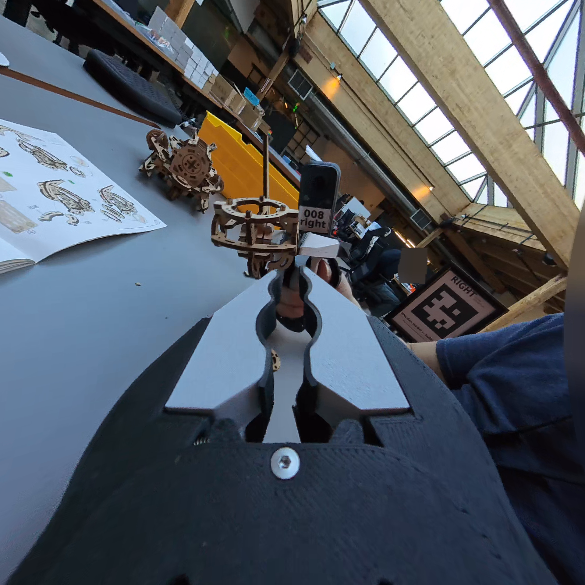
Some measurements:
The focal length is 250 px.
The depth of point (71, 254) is eighteen centimetres.
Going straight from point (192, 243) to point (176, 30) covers three hundred thirty-three centimetres.
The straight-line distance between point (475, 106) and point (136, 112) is four hundred eighty-three centimetres.
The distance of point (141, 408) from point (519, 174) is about five hundred fifty-six centimetres.
